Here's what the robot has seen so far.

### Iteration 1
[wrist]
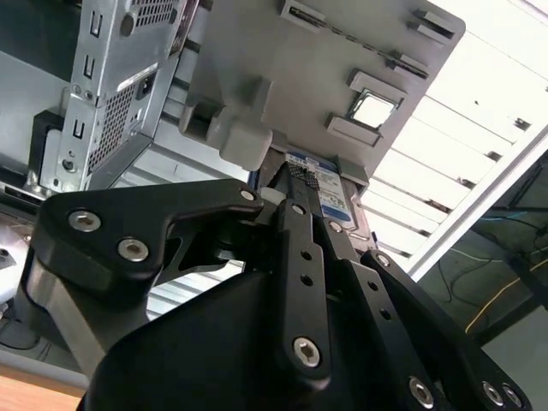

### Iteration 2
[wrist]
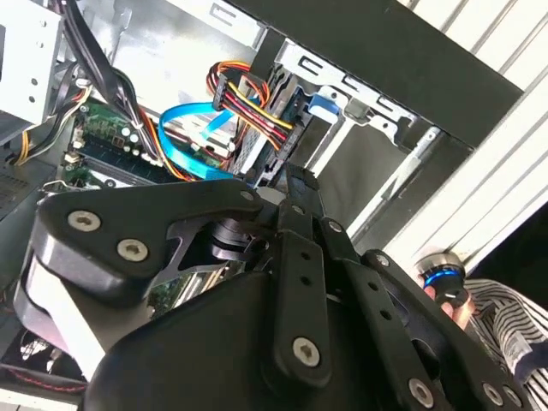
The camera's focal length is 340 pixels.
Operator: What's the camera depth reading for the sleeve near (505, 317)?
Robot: 63.8 centimetres from the camera.
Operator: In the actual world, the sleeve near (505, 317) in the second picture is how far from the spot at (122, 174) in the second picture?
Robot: Just about 70.9 centimetres.
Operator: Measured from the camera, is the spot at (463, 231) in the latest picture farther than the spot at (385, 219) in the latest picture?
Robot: yes
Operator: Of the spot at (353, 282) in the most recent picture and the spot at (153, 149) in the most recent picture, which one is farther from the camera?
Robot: It would be the spot at (153, 149) in the most recent picture.
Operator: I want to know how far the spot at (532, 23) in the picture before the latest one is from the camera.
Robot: About 30.4 centimetres from the camera.
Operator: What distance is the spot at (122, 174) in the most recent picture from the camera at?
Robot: 33.5 centimetres from the camera.
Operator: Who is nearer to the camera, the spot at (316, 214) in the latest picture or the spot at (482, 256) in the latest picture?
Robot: The spot at (316, 214) in the latest picture, I think.
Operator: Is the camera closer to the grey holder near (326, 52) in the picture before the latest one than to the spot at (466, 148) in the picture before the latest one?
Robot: yes
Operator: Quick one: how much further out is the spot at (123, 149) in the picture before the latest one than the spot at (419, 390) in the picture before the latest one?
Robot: The spot at (123, 149) in the picture before the latest one is farther by 25.7 centimetres.
